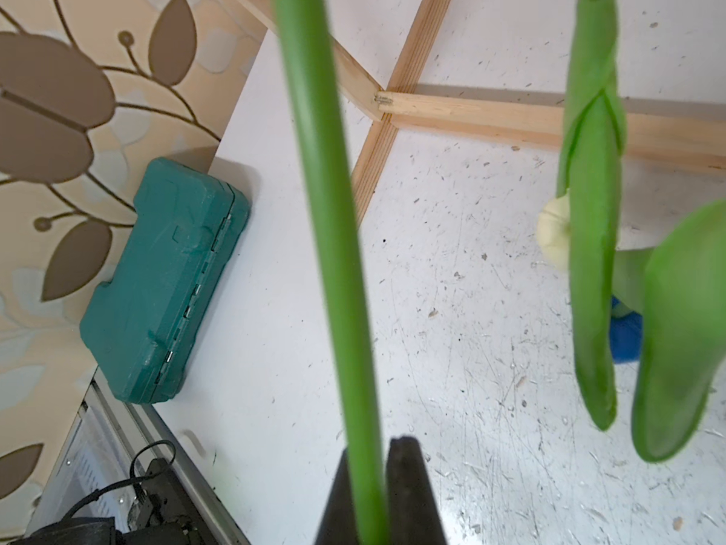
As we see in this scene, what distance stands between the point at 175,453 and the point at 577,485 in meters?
0.367

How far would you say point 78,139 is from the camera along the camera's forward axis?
0.480 metres

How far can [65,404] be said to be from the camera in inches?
23.06

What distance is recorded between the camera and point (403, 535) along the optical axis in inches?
2.91

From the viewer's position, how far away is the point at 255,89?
532mm

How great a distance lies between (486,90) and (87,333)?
537mm

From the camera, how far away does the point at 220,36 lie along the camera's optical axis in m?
0.551

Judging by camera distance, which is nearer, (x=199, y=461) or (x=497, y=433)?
(x=497, y=433)

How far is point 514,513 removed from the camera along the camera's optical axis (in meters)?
0.252

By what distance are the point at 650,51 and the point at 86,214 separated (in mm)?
603

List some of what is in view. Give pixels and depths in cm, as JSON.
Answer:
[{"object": "teal case", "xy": [166, 278], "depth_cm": 44.9}]

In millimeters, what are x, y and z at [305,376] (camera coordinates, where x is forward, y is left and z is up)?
(372, 51, -85)

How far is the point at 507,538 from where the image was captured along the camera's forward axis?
0.825 ft

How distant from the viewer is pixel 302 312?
39.0cm

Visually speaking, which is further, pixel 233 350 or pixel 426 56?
pixel 233 350

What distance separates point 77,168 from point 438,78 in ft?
1.441

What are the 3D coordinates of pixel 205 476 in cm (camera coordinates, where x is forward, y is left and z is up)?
(42.2, 15.5, -18.5)

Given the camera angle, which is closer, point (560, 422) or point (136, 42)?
point (560, 422)
